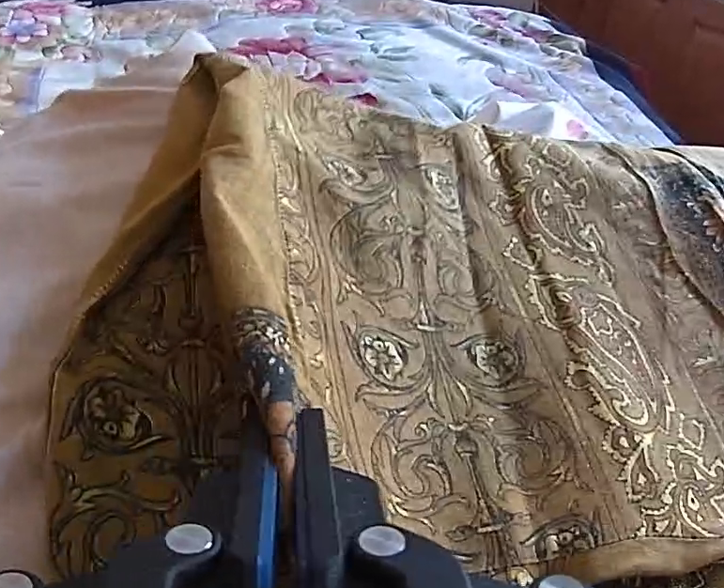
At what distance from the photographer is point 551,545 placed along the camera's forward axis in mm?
150

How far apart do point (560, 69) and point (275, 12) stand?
60.5 cm

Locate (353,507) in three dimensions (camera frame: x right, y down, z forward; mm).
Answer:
(-1, 34, 89)

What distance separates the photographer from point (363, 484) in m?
0.096

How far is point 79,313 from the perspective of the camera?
0.462 feet

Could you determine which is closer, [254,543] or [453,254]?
[254,543]

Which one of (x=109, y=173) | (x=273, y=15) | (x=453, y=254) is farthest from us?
(x=273, y=15)

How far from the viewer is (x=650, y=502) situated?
16.0cm

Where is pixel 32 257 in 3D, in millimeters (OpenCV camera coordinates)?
(-99, -11, 155)

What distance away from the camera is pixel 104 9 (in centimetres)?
100.4

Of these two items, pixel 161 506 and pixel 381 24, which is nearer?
pixel 161 506

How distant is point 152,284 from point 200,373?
31 mm

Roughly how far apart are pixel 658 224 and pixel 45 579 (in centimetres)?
27.4

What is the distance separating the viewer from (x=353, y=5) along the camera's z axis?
46.18 inches

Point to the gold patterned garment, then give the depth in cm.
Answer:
(537, 331), 19.8 cm

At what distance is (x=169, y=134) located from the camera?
188 mm

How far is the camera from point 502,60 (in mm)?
1085

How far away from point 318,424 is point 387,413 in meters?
0.056
